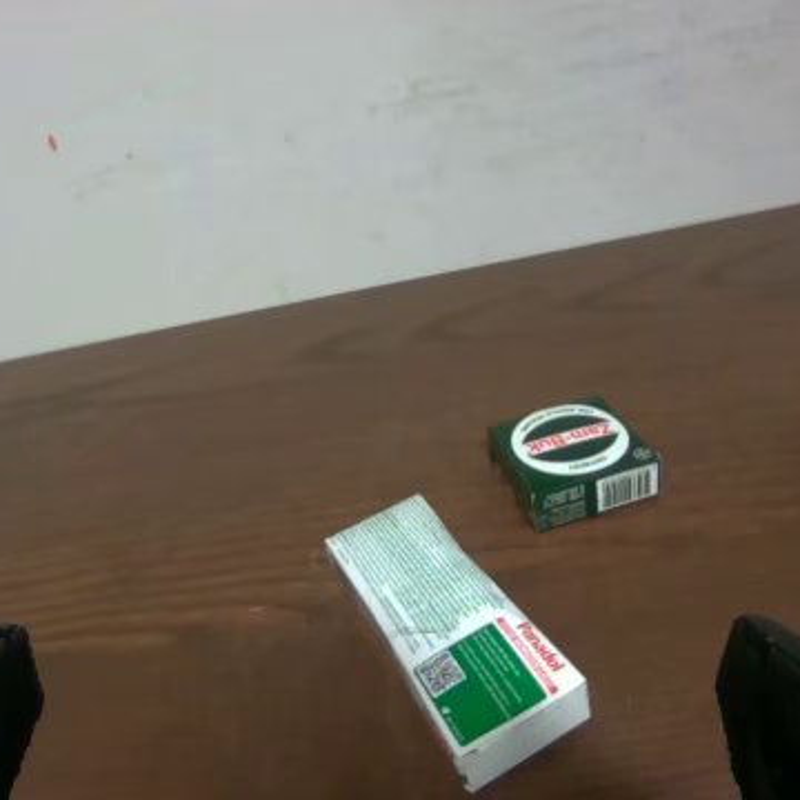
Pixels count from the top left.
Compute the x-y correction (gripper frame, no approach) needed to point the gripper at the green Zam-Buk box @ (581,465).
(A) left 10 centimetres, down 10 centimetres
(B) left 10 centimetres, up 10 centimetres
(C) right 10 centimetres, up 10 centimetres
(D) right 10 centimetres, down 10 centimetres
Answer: D
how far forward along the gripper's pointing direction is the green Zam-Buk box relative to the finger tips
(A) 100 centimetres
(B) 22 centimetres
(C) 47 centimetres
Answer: B
